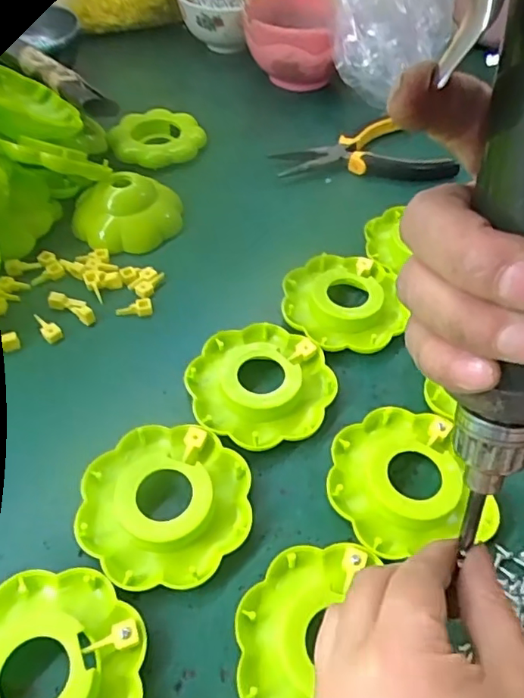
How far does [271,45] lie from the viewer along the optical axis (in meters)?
0.496

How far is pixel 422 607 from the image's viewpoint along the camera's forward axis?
16.8cm

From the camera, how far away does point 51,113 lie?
0.424m

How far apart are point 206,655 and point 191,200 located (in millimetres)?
319

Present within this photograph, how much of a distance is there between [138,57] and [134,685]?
0.568 m

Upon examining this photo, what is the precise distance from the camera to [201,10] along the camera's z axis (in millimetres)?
531

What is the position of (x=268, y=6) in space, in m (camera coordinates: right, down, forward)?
(0.006, -0.345, 0.554)

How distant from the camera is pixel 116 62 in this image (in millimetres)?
563

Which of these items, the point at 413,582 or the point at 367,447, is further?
the point at 367,447

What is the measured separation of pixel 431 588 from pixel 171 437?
0.535ft

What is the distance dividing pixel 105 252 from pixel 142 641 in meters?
0.253

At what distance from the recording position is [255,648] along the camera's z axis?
0.240 m

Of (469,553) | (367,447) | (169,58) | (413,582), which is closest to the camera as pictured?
(413,582)

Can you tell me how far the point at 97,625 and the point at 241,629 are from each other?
6.6 cm

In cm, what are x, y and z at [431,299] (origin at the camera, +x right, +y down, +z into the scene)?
(4.8, -1.4, 15.5)

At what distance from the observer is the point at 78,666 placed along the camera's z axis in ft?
0.735

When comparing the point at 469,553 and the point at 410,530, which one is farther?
the point at 410,530

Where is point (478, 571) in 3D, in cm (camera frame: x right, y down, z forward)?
(7.9, 8.1, 20.0)

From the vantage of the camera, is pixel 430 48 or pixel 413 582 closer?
pixel 413 582

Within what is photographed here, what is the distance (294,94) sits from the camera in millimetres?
546

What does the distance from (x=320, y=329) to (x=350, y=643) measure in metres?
0.214

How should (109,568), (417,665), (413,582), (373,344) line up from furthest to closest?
(373,344)
(109,568)
(413,582)
(417,665)

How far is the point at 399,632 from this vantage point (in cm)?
16.2
